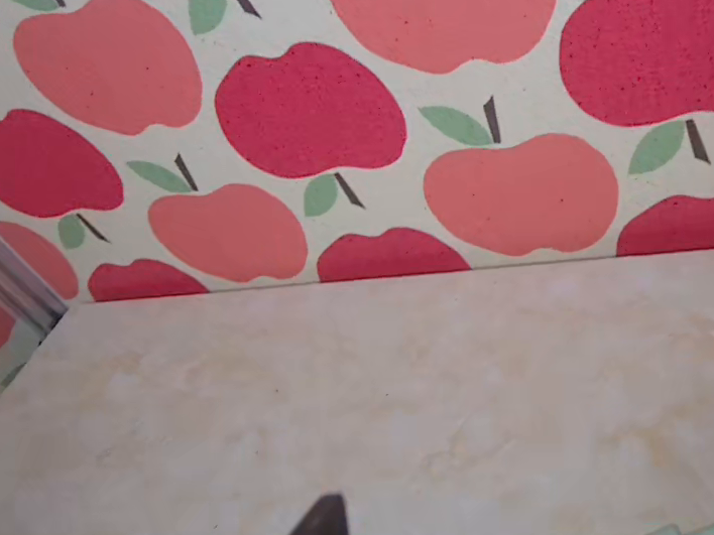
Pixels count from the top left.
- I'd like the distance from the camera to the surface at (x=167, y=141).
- around 73.0 centimetres
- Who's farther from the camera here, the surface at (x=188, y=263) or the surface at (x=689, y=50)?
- the surface at (x=188, y=263)
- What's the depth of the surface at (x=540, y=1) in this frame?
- around 48.4 centimetres
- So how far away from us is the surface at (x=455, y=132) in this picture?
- around 60.1 centimetres
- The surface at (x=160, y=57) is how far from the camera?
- around 65.9 centimetres
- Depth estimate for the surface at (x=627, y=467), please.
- around 48.5 centimetres
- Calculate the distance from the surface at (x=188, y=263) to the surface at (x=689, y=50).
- around 60.2 centimetres
